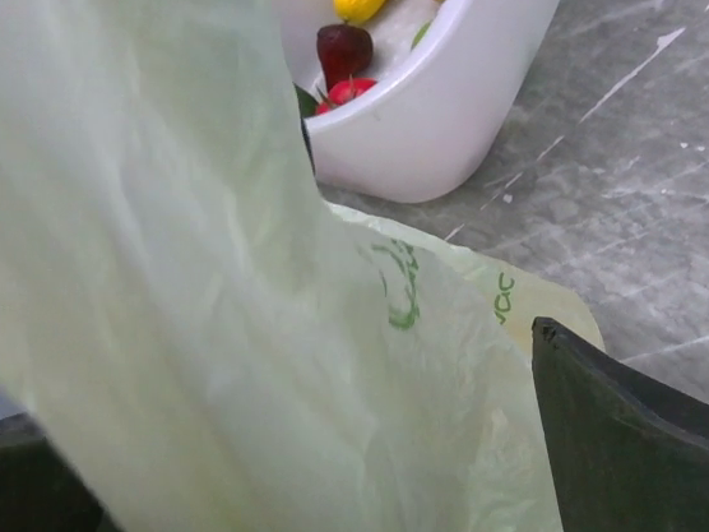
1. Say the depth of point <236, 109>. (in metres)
About 0.079 metres.
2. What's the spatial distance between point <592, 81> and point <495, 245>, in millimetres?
About 146 millimetres.
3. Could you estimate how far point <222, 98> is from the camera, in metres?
About 0.077 metres.
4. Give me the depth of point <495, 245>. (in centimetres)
About 38.8 centimetres.
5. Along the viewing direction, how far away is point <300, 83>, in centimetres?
About 55.2 centimetres.
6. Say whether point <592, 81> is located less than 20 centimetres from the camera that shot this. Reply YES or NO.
NO.
